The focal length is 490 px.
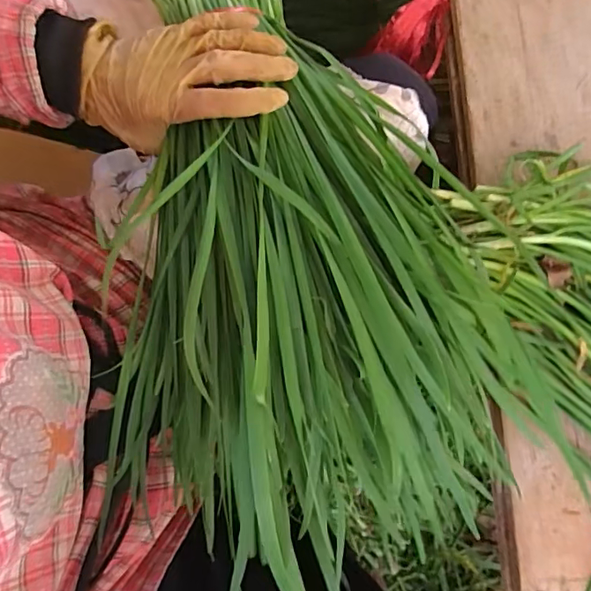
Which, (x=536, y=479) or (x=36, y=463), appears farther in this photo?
(x=536, y=479)

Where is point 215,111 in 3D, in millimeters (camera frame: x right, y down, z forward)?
(-54, -123, 322)

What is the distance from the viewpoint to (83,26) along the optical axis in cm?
35.2

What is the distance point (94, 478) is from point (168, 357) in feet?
0.310

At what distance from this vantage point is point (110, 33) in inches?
14.08

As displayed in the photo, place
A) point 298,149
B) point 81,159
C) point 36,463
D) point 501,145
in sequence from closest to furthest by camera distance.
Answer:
point 36,463
point 298,149
point 501,145
point 81,159

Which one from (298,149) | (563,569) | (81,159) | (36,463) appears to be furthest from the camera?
(81,159)

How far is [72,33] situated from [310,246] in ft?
0.788

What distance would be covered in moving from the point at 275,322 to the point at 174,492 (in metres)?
0.185

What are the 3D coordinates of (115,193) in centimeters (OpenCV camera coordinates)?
(-15.5, -8.8, 41.7)

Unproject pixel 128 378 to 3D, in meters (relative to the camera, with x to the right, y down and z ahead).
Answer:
(-0.121, 0.059, 0.356)

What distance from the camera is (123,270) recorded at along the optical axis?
15.97 inches

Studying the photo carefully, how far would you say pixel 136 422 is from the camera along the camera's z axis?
0.352 metres

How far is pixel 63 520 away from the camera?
0.993 feet

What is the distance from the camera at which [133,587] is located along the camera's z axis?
1.264 feet

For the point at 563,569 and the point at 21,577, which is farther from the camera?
the point at 563,569

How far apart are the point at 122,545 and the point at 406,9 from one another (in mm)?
531

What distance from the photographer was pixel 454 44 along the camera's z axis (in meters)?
0.452

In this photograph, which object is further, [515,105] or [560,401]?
[515,105]

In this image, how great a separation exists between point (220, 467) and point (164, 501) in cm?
8.2

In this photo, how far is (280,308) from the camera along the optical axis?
286 millimetres

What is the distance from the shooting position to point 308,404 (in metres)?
0.279

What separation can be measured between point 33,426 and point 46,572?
91 millimetres
